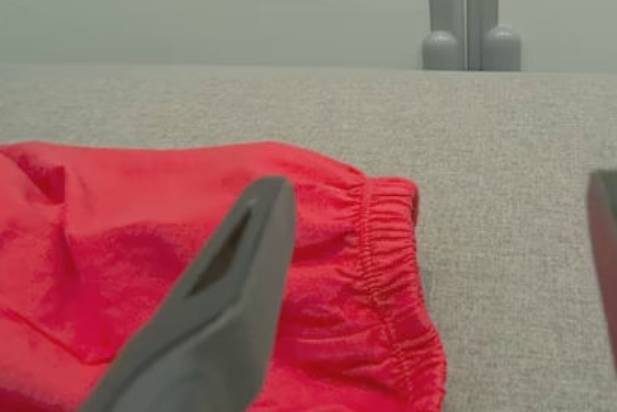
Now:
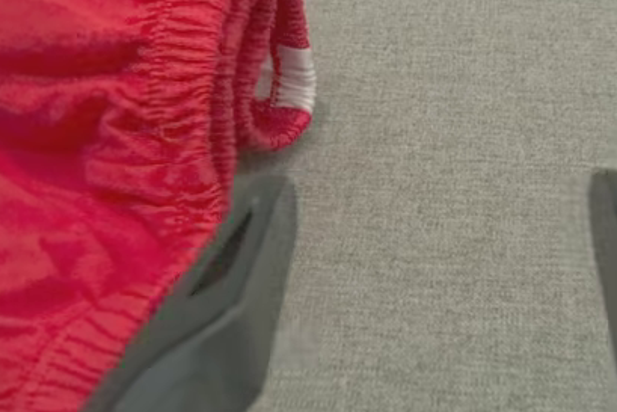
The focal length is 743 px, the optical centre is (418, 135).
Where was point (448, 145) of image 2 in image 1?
[492, 341]
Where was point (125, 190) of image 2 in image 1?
hidden
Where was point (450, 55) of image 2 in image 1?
[491, 255]
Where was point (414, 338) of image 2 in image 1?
out of view
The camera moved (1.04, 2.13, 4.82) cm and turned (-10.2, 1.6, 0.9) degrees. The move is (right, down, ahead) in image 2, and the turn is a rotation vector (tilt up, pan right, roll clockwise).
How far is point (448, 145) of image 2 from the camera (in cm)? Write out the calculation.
Match in image 1: (492, 341)
Lens distortion: small
Without the rotation = (492, 341) rotated by (10.2, -1.6, -0.9) degrees = (471, 203)
Shift in y = 203 − 145 = 58 px
Pixels from centre = 203 − 135 = 68 px
Depth = (focal length × move down − pixels from centre × move ahead) ÷ shift = (743 × 2.13 − 68 × 4.82) ÷ 58 = (1582.59 − 327.76) ÷ 58 = 1254.83 ÷ 58 = 21.6 cm
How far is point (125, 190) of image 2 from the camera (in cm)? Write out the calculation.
Match in image 1: hidden, so can't triangulate
Estimated depth ≈ 18.6 cm
